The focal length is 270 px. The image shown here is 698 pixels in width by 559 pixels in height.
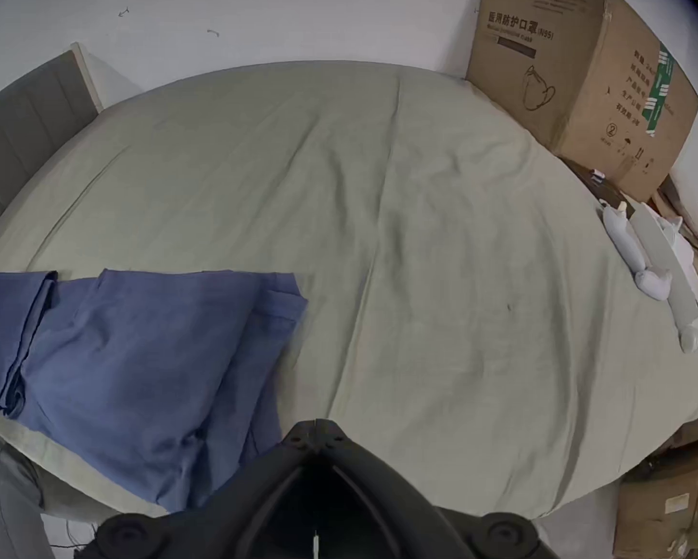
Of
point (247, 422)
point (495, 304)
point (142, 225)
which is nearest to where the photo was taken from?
point (247, 422)

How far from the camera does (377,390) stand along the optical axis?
0.17 m

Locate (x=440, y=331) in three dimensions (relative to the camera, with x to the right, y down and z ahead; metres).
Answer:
(0.071, 0.039, 0.202)

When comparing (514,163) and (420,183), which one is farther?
(514,163)

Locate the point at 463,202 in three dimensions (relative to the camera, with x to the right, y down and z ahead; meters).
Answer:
(0.135, -0.091, 0.301)

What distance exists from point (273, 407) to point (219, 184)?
0.26 metres

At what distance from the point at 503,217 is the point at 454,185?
0.234 feet

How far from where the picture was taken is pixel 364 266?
0.23 metres

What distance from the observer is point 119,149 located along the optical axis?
37.9 centimetres

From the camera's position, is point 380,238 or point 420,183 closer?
point 380,238

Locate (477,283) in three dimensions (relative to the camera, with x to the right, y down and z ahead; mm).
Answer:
(118, 1, 234)

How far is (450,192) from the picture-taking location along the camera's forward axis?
31.0 centimetres

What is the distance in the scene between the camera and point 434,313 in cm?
21.1

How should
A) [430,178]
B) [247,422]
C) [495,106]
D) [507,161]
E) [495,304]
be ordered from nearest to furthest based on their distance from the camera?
1. [247,422]
2. [495,304]
3. [430,178]
4. [507,161]
5. [495,106]

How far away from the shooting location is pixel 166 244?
234 mm

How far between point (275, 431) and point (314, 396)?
0.04 metres

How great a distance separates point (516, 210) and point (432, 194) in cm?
12.2

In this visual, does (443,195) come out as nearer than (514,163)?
Yes

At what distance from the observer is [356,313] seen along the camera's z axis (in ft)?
0.67

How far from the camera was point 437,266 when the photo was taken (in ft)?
0.78

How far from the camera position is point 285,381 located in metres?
0.17

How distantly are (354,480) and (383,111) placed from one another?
53.8 centimetres

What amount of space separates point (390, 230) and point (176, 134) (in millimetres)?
431
